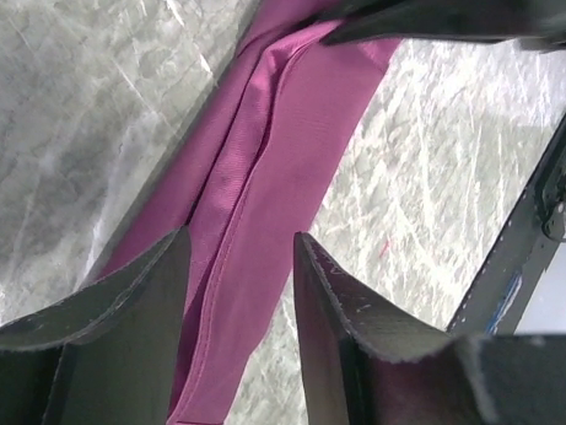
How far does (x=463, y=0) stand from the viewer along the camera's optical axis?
0.152m

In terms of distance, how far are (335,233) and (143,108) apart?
0.148 metres

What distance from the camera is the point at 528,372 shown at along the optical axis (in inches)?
1.31

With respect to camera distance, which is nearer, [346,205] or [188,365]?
[188,365]

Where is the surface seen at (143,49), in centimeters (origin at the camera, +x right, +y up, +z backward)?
(-5.8, 6.7, -19.3)

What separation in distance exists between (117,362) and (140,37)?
153 mm

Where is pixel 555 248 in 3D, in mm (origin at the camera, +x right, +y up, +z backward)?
(316, -42, -574)

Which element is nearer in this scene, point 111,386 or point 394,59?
point 111,386

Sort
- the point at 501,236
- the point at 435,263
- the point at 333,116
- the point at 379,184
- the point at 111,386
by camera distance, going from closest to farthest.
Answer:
the point at 111,386, the point at 333,116, the point at 379,184, the point at 435,263, the point at 501,236

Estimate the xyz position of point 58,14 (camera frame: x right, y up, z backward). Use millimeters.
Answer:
(-83, 73, -168)

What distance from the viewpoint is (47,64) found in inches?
6.63

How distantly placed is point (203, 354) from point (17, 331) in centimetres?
14.4

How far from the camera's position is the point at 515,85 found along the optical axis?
0.444 m

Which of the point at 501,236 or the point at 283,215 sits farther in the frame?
the point at 501,236

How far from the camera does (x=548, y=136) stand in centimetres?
52.1

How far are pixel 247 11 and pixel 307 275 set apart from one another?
162 millimetres

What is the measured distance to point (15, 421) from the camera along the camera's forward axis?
0.170 ft

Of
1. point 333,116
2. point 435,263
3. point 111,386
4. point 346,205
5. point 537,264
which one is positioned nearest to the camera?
point 111,386

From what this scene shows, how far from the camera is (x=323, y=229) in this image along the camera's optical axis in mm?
290

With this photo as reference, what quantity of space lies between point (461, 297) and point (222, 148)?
0.992 ft

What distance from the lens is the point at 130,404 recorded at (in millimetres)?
85

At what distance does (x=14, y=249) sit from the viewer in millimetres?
172
